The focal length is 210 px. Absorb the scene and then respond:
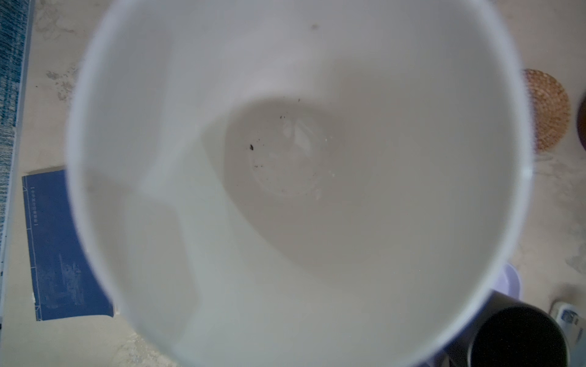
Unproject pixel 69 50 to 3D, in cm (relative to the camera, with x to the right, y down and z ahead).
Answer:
(-30.6, -17.0, 29.5)

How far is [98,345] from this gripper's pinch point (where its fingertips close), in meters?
0.359

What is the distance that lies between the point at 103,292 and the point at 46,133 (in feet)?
0.744

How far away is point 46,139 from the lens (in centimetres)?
29.2

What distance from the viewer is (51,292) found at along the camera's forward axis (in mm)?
276

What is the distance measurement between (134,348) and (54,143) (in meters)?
0.294

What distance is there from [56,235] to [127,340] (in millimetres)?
165

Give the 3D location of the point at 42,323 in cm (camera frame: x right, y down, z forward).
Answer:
(-33.4, 19.2, 28.7)

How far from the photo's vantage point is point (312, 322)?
0.317 ft

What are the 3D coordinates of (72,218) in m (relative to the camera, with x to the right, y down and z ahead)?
(-0.279, 0.052, 0.274)

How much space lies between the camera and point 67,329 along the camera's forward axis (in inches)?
11.26

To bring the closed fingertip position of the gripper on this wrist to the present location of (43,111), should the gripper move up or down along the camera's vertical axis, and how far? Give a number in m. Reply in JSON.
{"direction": "up", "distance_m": 0.138}

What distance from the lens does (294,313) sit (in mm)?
71

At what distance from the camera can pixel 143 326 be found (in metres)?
0.069

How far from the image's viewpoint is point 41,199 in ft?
0.909

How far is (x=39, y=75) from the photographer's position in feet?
0.967

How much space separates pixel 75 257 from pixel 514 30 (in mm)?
667

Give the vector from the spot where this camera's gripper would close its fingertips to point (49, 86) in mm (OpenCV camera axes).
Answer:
(-333, -172, 200)

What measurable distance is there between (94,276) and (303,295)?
1.018 feet

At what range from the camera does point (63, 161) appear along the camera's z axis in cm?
29.1

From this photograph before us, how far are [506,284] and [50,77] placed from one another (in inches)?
27.06
